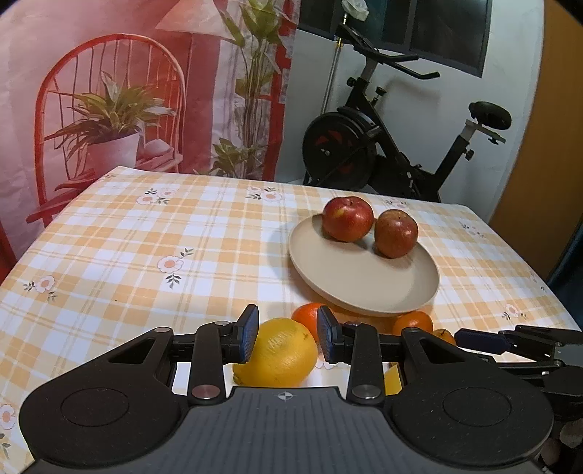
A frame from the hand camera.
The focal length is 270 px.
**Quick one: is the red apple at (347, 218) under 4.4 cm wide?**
no

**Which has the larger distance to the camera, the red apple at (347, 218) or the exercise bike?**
the exercise bike

